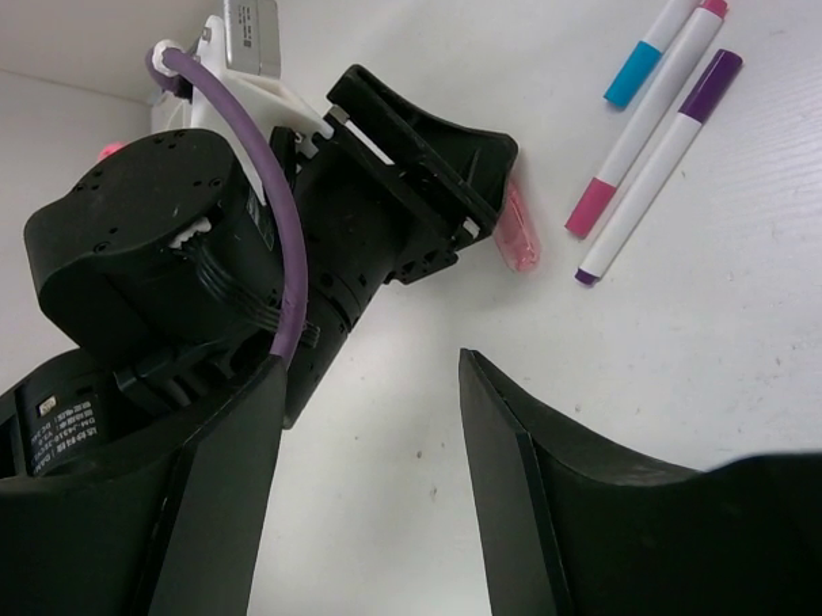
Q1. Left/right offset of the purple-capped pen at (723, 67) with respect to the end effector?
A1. 15.5 centimetres right

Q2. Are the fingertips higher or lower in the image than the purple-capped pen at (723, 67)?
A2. Lower

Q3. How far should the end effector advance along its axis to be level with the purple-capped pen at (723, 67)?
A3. Approx. 14.8 centimetres

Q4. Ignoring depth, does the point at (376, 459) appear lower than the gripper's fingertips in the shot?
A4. Yes

